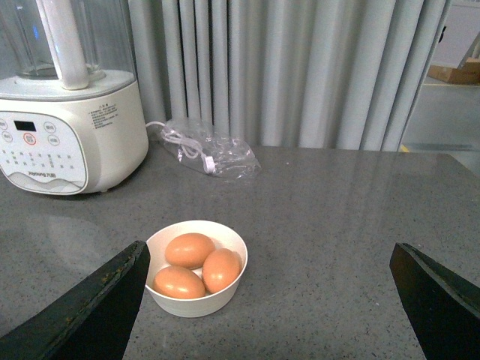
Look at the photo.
Gripper vs the topmost egg located at (187,251) in the camera picture: move up or move down to point straight at it?
Answer: Nudge it down.
Along the direction of approach, how far does the bowl located at (222,235) lie ahead of the tips?
Answer: It's 8.2 inches.
Which way is the topmost egg located at (187,251) from the fingertips, left or right, and how far?
Answer: 2.7 inches to the left or so.
What left-right shift would put the TCP in line with the bowl located at (222,235)?
Answer: Looks like 1.2 inches to the left.
What is the projected distance from the fingertips to the topmost egg located at (187,251) along the approach direction?
Answer: Looks like 7.1 inches.
